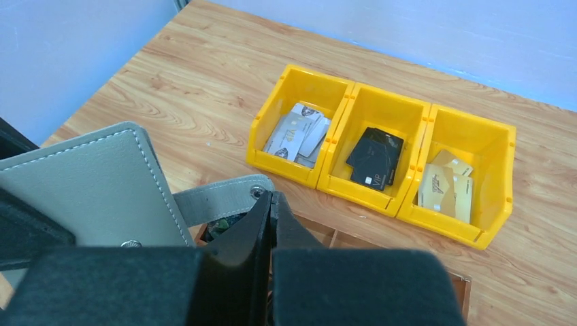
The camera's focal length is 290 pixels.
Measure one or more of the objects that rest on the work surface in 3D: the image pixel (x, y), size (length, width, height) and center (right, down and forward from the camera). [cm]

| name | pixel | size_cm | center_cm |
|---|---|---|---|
| yellow plastic bin | [488, 145] | [18.0, 12.0, 7.9] | [24.1, 2.0, 42.9] |
| yellow plastic bin | [405, 117] | [17.8, 11.9, 7.9] | [13.1, -1.9, 45.6] |

